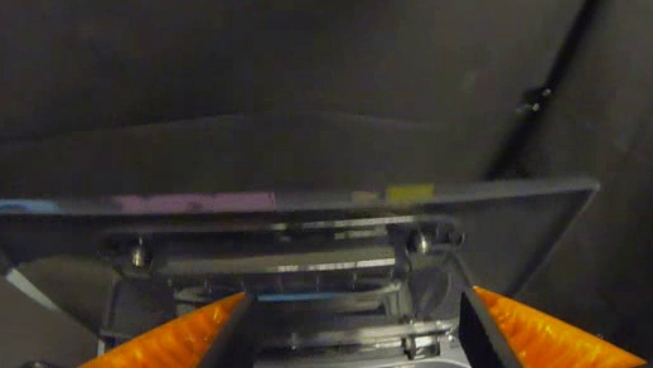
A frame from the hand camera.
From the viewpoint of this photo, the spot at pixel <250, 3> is 20.4in away.
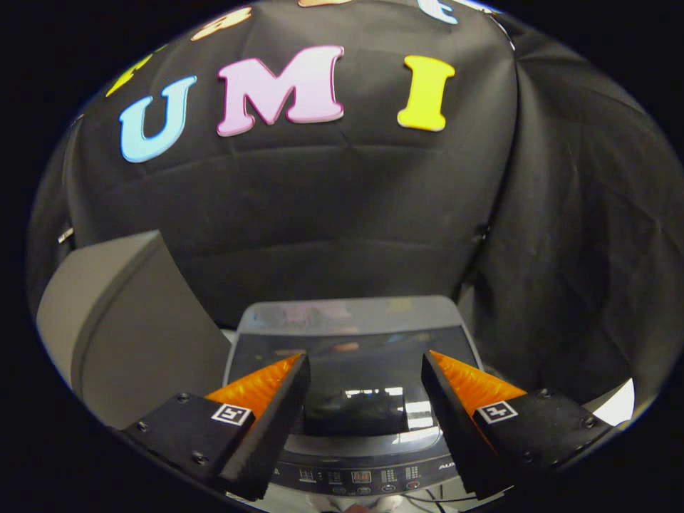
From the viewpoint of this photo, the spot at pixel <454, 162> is 17.8in away.
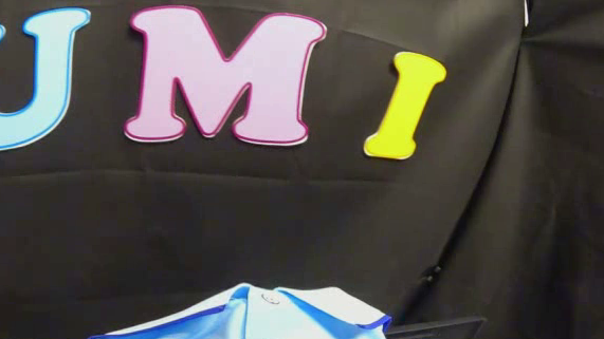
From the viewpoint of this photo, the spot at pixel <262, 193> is 27.9in away.
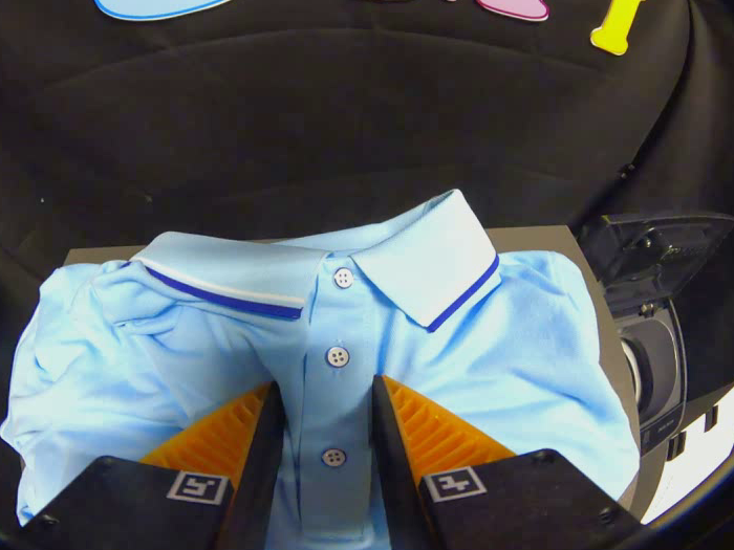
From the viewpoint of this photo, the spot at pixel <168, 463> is 2.8in away.
